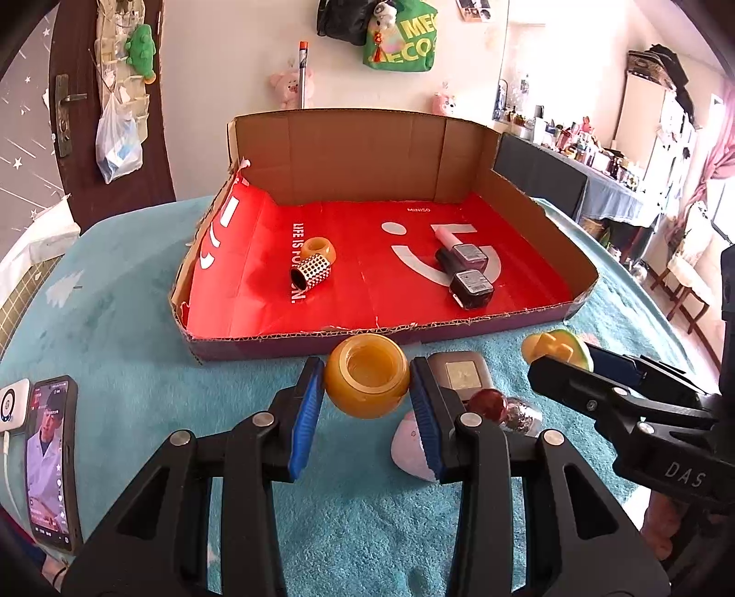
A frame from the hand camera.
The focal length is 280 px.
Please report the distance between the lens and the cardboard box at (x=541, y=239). 11.1 inches
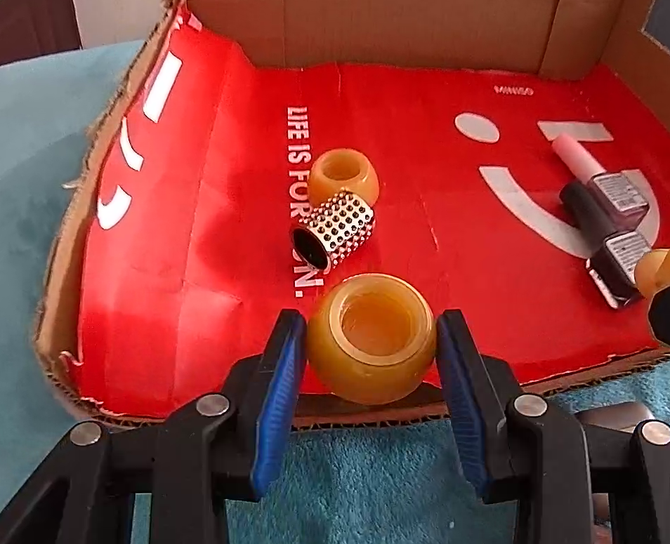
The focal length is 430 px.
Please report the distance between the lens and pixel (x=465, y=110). 10.9 inches
